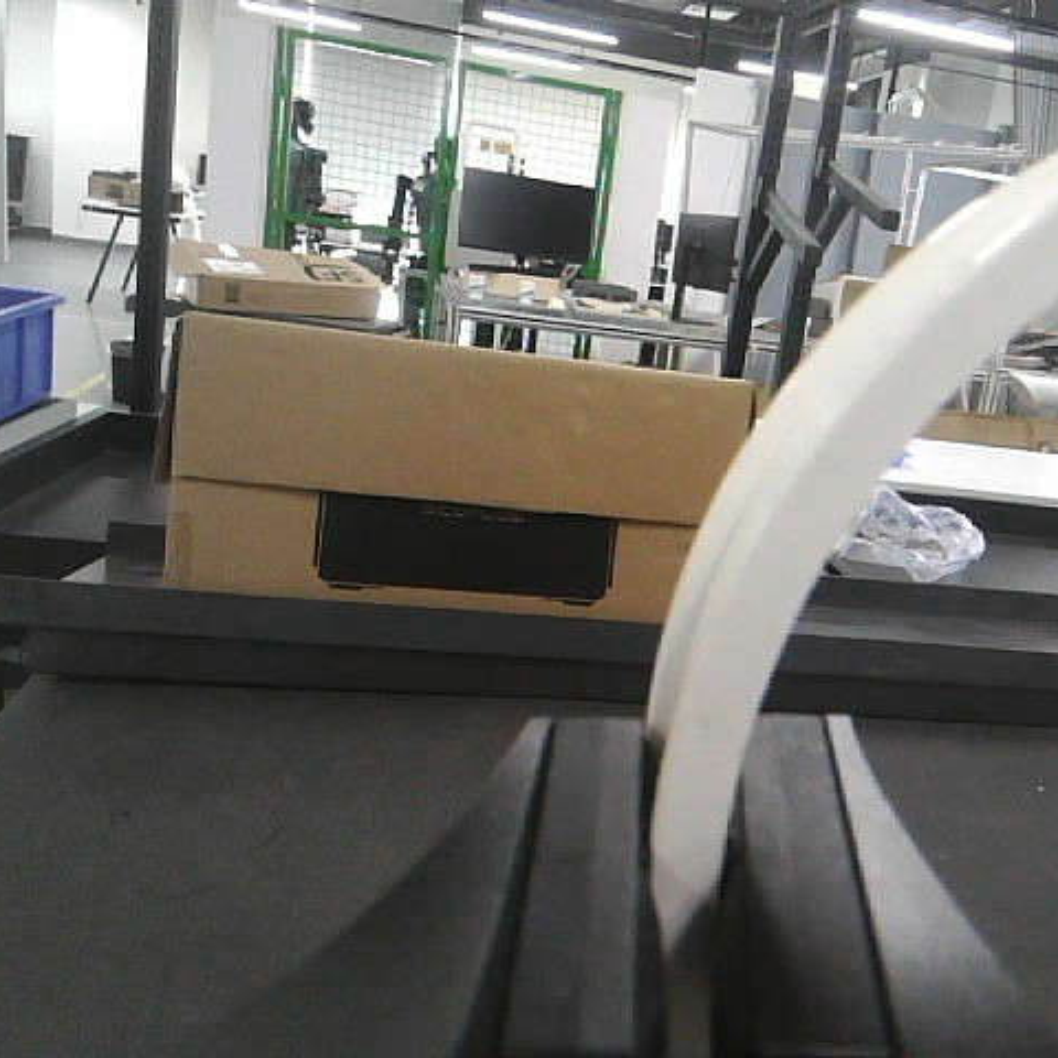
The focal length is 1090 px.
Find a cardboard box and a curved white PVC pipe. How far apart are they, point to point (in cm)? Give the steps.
Cardboard box: at (362, 468), depth ≈ 84.8 cm
Curved white PVC pipe: at (1012, 252), depth ≈ 8.2 cm
Offset in the image plane ≈ 26.3 cm
Depth offset = 84.8 − 8.2 = 76.6 cm
Straight-line distance = √(offset in the image plane² + depth offset²) = √(26.3² + 76.6²) = 81.0 cm
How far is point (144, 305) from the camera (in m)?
1.684
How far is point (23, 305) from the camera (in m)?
1.436
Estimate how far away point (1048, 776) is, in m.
0.918
